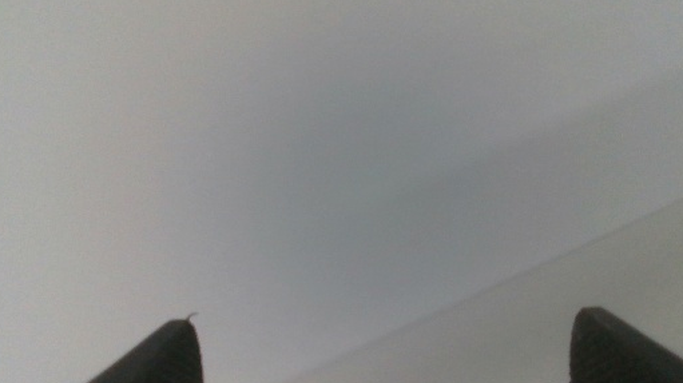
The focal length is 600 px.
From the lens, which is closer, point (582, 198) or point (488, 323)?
point (488, 323)

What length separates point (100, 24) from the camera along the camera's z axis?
19.87 inches

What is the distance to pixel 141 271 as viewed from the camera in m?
0.591

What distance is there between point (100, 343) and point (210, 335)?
105 millimetres

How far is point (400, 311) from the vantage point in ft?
2.320

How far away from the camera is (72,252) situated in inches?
22.24

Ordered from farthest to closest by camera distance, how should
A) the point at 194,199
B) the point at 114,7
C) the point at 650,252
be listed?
the point at 650,252, the point at 194,199, the point at 114,7

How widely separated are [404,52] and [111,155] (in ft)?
0.951

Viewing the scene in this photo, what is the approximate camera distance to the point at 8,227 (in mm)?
540

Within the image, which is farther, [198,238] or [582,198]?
[582,198]

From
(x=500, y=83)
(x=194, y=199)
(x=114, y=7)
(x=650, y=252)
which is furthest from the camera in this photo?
(x=650, y=252)

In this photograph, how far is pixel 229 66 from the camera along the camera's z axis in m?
0.550

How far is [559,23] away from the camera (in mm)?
643

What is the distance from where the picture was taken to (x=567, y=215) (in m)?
0.735

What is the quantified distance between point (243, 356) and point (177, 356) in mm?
584

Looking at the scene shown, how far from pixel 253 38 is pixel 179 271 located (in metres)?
0.238

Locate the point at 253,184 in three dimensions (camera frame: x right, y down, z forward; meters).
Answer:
(-0.086, -0.006, 0.597)

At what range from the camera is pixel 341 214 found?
2.099 feet

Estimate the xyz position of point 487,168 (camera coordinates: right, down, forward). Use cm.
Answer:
(16.4, -2.6, 67.7)

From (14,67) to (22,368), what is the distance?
11.28 inches

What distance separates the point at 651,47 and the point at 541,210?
0.223 metres

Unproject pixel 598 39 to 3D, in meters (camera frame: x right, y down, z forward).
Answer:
(0.283, -0.168, 0.664)
